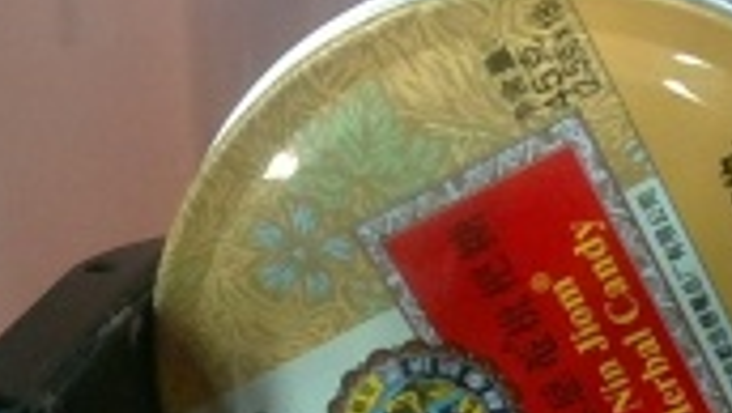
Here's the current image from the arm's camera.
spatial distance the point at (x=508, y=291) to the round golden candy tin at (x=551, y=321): 0.5 cm
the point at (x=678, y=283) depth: 7.6 cm
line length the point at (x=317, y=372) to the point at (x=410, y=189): 1.9 cm
